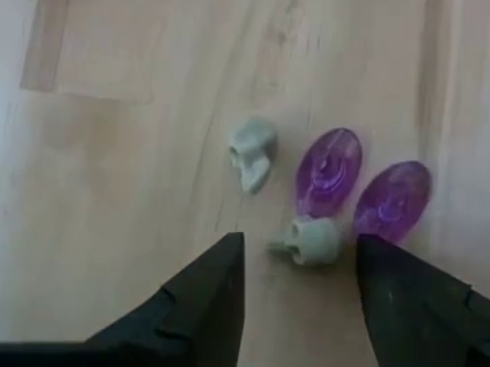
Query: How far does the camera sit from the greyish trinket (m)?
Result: 0.107 m
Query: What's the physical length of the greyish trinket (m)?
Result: 0.017 m
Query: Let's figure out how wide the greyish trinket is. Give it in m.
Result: 0.011 m
